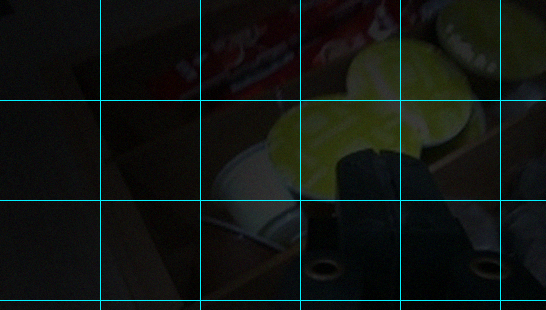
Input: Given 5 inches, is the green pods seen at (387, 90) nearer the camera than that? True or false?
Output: False
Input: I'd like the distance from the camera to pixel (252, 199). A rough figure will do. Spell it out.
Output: Eight inches
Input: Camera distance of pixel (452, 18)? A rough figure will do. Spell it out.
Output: Eight inches
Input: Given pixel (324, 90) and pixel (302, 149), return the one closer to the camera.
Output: Pixel (302, 149)
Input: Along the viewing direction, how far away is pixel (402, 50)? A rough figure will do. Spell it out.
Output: Eight inches
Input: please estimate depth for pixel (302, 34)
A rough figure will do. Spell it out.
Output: Nine inches
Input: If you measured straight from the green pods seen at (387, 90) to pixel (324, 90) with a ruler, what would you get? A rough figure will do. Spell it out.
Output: One inch
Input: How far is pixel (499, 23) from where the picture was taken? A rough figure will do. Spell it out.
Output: Eight inches
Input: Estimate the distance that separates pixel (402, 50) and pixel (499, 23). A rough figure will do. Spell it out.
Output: Two inches
